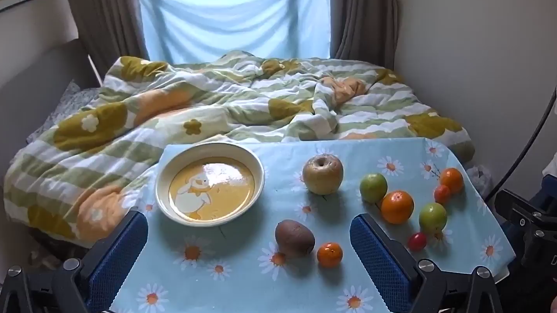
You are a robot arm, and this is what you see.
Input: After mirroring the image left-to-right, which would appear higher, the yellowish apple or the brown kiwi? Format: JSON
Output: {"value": "the yellowish apple"}
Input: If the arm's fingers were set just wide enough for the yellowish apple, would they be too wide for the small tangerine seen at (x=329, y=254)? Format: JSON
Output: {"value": "yes"}
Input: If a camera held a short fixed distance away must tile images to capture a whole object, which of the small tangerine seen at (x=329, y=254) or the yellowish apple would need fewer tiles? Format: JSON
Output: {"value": "the small tangerine"}
